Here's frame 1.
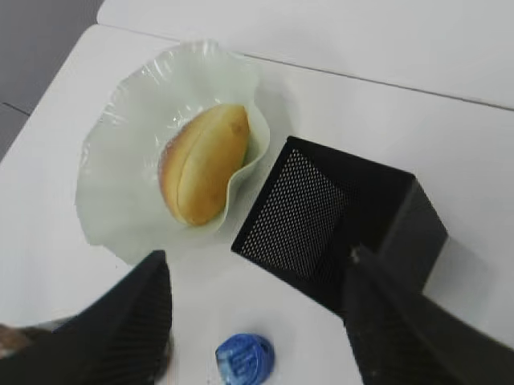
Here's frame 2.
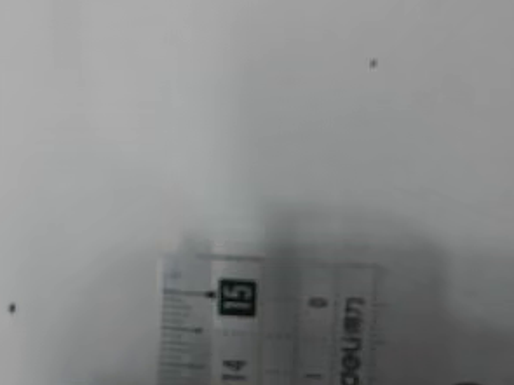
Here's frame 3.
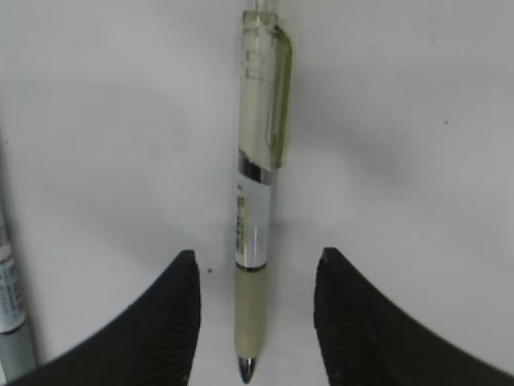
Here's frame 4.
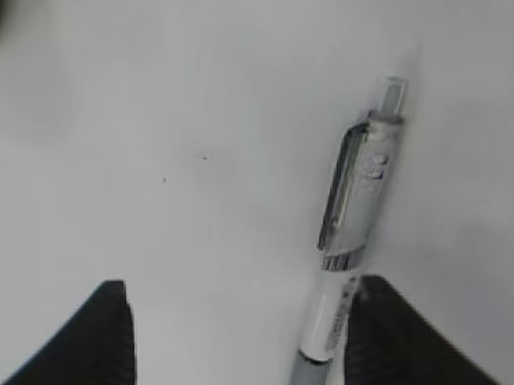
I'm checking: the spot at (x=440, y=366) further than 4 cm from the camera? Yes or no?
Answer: yes
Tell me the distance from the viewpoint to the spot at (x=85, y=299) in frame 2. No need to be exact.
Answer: 12 cm
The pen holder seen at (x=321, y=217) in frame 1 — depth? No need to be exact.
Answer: 26 cm
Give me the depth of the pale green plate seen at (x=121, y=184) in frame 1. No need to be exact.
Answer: 41 cm
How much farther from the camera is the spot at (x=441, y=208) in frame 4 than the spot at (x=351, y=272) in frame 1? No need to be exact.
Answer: 10 cm
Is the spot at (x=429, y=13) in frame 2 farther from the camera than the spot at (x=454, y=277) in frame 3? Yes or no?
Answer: no
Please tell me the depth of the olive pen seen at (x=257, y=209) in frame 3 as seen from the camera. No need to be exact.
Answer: 13 cm
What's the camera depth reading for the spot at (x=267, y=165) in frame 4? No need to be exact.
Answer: 22 cm
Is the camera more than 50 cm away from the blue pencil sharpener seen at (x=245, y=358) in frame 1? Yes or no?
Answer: no
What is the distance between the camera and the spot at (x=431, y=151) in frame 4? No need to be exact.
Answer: 21 cm
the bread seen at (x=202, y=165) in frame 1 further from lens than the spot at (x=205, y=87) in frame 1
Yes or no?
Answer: no
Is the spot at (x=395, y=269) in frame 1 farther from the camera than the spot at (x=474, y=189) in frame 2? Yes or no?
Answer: yes
